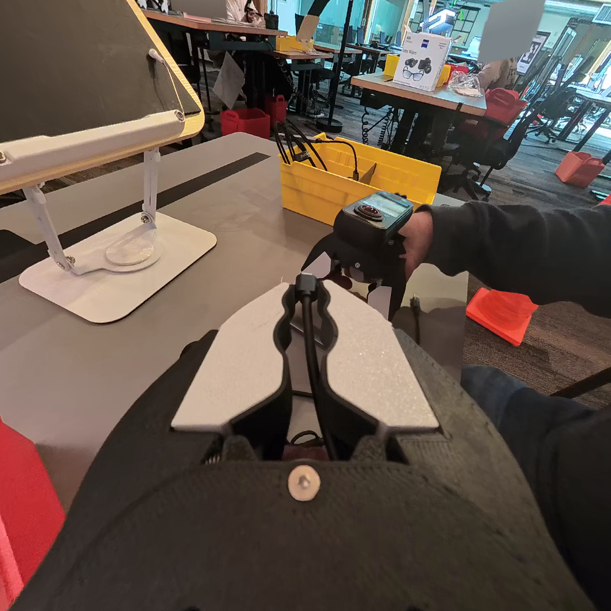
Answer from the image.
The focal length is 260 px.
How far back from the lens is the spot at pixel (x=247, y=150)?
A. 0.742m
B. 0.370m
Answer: A
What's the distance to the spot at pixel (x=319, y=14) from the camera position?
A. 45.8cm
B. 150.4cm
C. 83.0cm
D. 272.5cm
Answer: D
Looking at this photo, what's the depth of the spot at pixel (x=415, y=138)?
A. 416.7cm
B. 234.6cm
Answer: B
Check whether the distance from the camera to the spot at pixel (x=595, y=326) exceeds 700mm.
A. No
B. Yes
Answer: B
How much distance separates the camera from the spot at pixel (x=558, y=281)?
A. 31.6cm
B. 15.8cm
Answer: A
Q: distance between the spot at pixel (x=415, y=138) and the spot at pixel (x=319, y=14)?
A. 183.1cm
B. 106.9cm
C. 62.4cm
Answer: A
